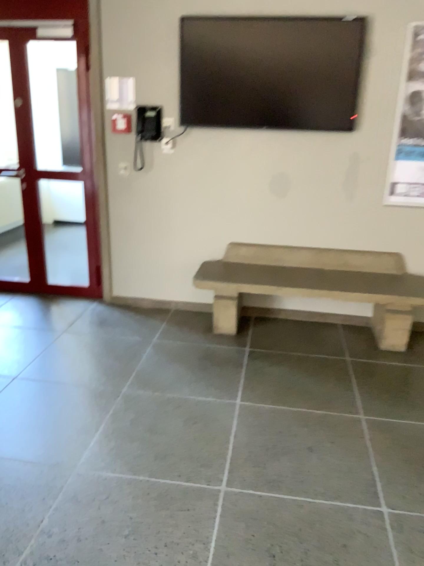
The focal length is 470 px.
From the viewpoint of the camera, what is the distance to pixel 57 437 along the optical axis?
2.37 m

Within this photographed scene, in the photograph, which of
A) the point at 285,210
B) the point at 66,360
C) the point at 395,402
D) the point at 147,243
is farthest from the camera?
the point at 147,243

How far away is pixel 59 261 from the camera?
486 cm

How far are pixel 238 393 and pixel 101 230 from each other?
1.92m

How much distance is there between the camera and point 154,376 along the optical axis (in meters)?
2.98

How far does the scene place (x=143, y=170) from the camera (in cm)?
374

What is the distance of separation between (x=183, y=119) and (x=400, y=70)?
1544 mm

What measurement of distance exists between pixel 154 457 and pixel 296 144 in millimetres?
2396

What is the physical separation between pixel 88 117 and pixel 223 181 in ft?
3.87

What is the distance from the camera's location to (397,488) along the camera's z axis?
2111 millimetres

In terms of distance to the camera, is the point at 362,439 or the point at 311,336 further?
the point at 311,336

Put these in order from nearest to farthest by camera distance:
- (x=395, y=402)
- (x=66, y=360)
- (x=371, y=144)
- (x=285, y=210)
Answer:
(x=395, y=402) < (x=66, y=360) < (x=371, y=144) < (x=285, y=210)

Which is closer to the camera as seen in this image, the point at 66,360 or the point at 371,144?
the point at 66,360

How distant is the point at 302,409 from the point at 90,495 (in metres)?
1.22

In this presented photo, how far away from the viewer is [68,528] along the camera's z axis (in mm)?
1854

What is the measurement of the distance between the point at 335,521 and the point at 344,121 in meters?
2.54

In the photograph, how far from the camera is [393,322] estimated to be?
3258 mm

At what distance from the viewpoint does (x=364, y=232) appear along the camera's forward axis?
361 centimetres

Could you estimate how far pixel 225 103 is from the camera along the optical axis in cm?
344

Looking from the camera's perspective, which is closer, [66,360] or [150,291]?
[66,360]

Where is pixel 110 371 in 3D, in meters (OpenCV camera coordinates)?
(-0.64, 0.60, 3.02)

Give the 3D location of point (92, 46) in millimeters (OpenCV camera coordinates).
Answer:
(-882, -1714, 3527)

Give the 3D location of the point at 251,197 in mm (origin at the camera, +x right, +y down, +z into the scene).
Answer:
(316, -622, 3686)
